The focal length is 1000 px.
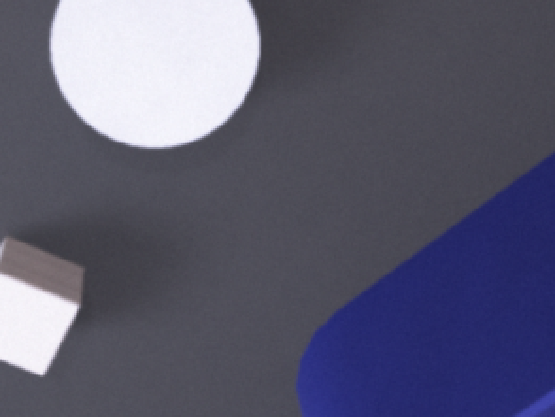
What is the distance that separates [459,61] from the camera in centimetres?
27.4

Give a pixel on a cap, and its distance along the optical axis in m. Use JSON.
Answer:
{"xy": [153, 40], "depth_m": 0.236}

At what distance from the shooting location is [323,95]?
27.2 cm

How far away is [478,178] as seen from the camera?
0.944 ft

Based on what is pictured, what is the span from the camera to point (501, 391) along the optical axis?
22.7cm

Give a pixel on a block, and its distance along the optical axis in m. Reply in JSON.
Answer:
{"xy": [25, 306], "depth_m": 0.258}

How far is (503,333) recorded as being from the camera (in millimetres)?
242

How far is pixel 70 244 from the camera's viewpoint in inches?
10.95

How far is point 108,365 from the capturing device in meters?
0.294
